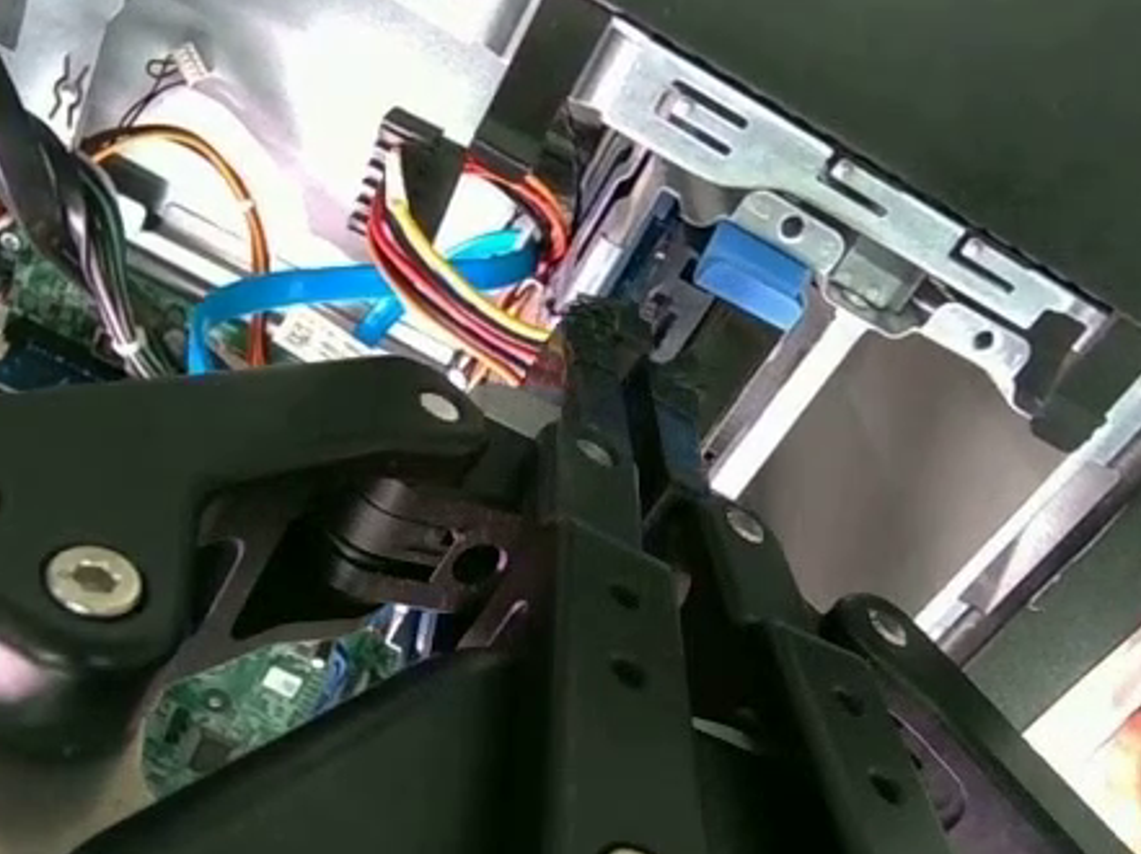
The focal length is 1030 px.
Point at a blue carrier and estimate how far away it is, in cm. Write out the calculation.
Position in the image: (743, 275)
Edges: (702, 249), (806, 301)
Size in pixels = √((806 - 702)² + (301 - 249)²) = 116 px
Actual size ≈ 1.8 cm
Distance = focal length × actual size / size in pixels = 1030 × 1.8 / 116 = 16.0 cm
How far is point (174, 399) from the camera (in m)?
0.09
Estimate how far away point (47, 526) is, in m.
0.07
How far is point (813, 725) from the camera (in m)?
0.09
